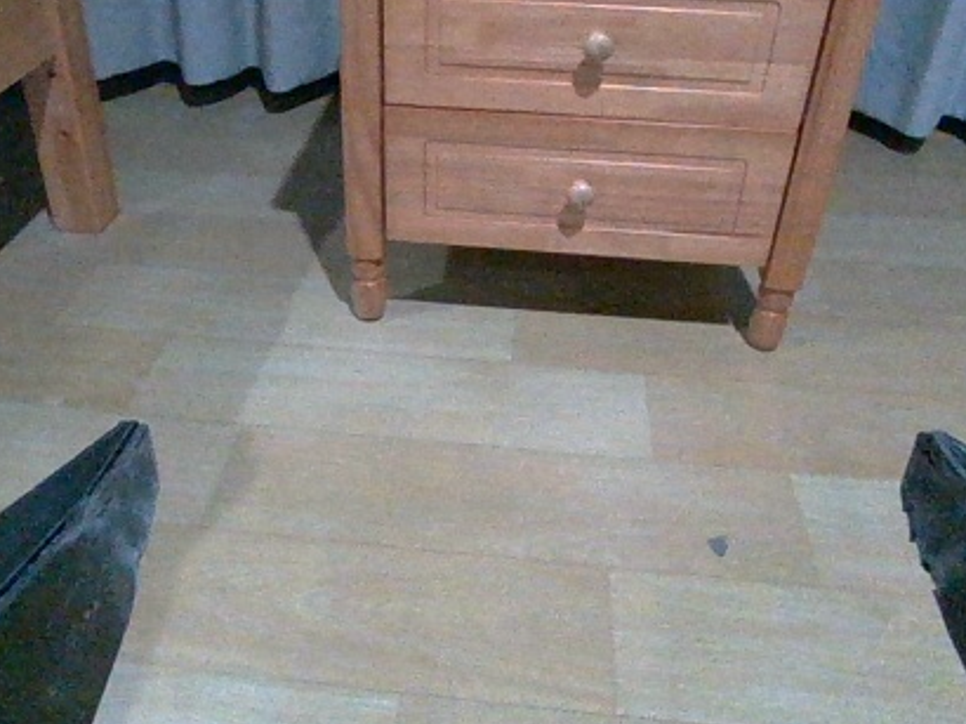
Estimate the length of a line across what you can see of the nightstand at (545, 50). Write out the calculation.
True size ≈ 42.1 cm
Opposite edges: (346, 35), (858, 74)
Size in the image = √((858 − 346)² + (74 − 35)²) = 513 px
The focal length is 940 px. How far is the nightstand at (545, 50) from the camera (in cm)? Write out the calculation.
Distance from the camera = focal length × true size / size in the image = 940 × 42.1 / 513 = 77.1 cm
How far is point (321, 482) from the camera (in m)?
0.778
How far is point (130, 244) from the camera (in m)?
1.111
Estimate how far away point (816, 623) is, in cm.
66.3
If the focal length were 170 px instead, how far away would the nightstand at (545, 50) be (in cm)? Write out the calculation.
Distance from the camera = focal length × true size / size in the image = 170 × 42.1 / 513 = 14.0 cm
